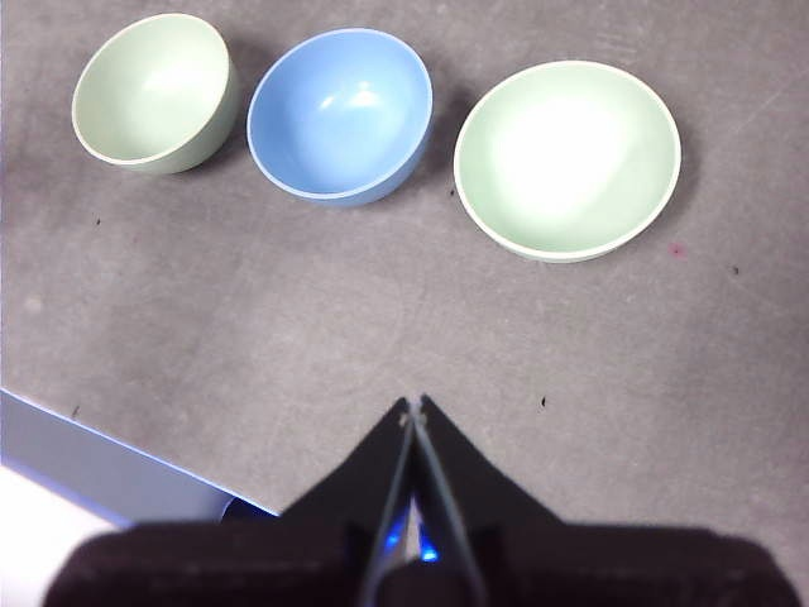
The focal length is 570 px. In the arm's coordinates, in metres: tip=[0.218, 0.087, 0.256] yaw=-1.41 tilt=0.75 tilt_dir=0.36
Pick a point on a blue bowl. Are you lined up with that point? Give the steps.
Blue bowl: pixel (338, 116)
Where the gripper would land if it went straight down: (479, 477)
Offset right in the picture: about -0.104 m
Offset up in the picture: about 0.275 m
Picture right, in the arm's axes = (cos(yaw), sin(yaw)) = (cos(-1.41), sin(-1.41)) = (0.160, -0.987)
Picture up, in the arm's axes = (-sin(yaw), cos(yaw)) = (0.987, 0.160)
Move = offset right * picture right + offset up * picture up = -0.104 * (0.160, -0.987) + 0.275 * (0.987, 0.160) = (0.255, 0.147) m
New position = tip + move = (0.218, 0.087) + (0.255, 0.147) = (0.473, 0.234) m
Length of the move = sqrt(0.255^2 + 0.147^2) = 0.294 m
Lined up (within 0.02 m)? 0.294 >= 0.02, so no
